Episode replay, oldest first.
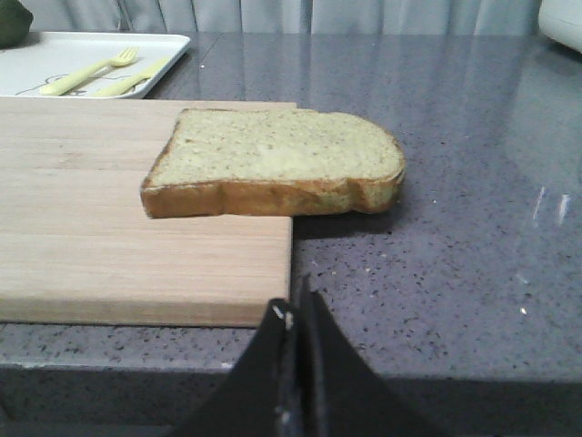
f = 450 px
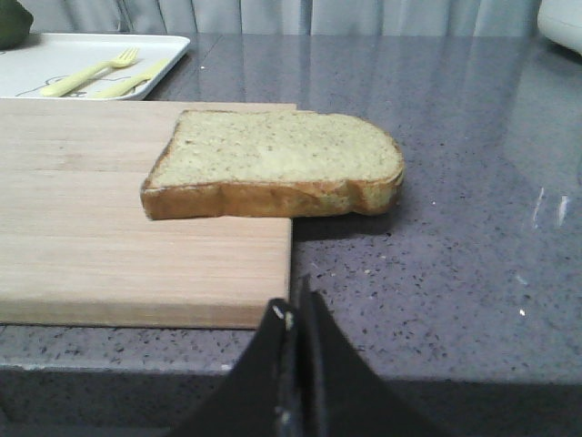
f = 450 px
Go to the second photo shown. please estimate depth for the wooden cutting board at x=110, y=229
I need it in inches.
Roughly 8.9 inches.

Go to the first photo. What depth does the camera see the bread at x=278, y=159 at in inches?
Roughly 10.0 inches.

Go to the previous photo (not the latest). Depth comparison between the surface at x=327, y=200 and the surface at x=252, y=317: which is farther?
The surface at x=327, y=200.

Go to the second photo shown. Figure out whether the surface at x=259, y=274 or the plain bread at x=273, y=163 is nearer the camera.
The surface at x=259, y=274.

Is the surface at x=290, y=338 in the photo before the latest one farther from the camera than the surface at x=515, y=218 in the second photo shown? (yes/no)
No.

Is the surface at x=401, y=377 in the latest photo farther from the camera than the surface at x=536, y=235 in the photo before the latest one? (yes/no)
No.

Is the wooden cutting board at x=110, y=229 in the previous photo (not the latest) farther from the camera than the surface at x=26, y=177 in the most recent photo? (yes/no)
No.

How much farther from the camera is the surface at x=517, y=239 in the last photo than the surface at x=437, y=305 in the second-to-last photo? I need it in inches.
1.8 inches.

